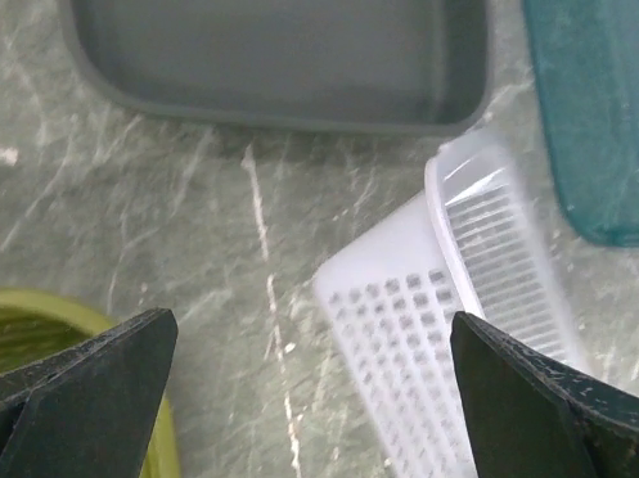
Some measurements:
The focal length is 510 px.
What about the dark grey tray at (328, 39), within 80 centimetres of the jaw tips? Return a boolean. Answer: true
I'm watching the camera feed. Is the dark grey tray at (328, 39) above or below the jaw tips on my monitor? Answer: above
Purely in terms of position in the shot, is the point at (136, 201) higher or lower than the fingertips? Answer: higher
